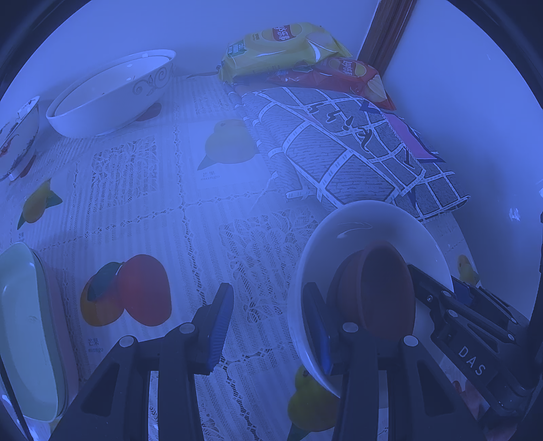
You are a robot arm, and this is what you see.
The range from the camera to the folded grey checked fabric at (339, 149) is 13 cm.
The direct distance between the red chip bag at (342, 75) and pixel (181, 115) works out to 24 cm.
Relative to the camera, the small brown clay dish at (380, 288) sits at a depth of 12 cm.
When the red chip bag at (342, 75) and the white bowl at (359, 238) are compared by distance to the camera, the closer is the white bowl.
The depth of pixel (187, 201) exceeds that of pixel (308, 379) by 4 cm.
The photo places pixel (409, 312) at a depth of 10 cm.
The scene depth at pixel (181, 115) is 21 cm.
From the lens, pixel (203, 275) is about 14 cm away.
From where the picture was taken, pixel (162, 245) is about 14 cm away.
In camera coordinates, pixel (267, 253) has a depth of 15 cm.
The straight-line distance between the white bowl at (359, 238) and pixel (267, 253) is 7 cm.
